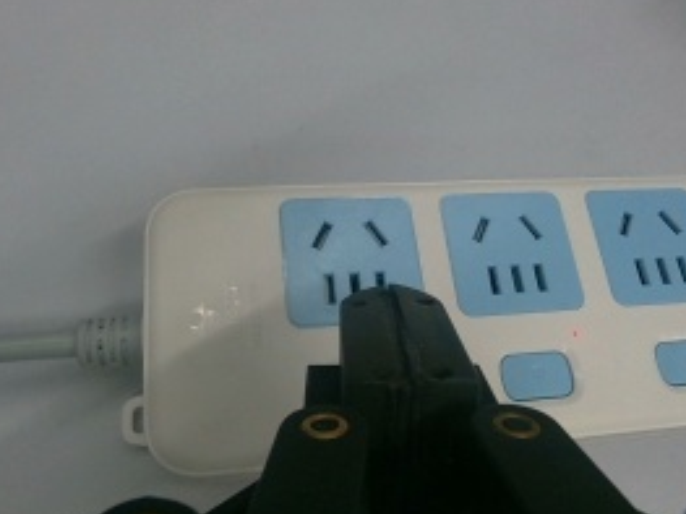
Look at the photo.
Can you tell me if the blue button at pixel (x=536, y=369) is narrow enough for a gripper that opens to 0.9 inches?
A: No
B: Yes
B

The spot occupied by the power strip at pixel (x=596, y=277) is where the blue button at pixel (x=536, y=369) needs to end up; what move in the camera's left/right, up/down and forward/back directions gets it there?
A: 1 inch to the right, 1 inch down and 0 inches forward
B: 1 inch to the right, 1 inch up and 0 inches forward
B

